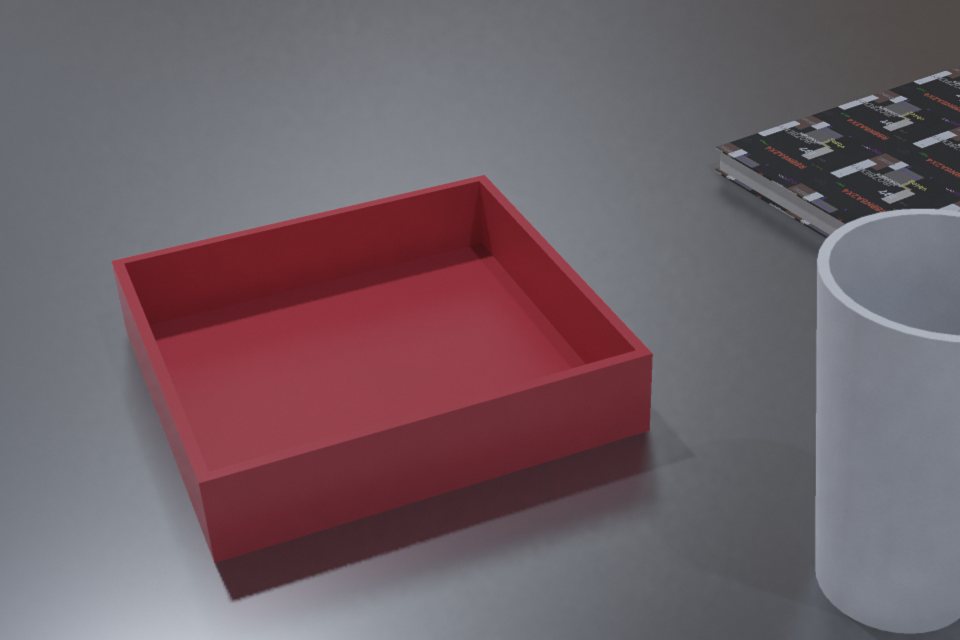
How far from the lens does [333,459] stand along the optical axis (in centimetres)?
44.0

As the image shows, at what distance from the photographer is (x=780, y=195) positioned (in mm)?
616

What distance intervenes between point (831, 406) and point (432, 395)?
0.565ft

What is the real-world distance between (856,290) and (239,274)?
26.1cm

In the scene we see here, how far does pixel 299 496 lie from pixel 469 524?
0.056m

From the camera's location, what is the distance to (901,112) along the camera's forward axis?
66.6 cm

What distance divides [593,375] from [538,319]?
0.084 meters

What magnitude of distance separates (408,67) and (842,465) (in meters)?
0.445

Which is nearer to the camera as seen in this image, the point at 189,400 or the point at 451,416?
the point at 451,416

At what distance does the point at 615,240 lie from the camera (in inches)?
23.64

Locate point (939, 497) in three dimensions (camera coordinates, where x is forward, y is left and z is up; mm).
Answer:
(370, -123, -47)

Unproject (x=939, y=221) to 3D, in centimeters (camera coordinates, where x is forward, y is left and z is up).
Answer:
(39.0, -12.9, 2.8)

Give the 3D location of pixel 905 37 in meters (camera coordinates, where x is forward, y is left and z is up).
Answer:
(0.774, -0.238, 0.158)

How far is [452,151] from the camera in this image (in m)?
0.677

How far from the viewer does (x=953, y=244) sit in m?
0.392

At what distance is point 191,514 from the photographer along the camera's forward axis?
0.462 meters

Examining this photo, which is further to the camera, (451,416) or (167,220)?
(167,220)

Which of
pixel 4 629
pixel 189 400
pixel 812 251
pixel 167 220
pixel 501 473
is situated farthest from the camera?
pixel 167 220

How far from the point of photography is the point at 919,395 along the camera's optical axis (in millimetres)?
350

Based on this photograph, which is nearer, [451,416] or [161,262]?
[451,416]

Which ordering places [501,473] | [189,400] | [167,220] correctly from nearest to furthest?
[501,473]
[189,400]
[167,220]

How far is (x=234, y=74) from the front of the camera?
76.6cm

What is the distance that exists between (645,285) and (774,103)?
0.620 ft
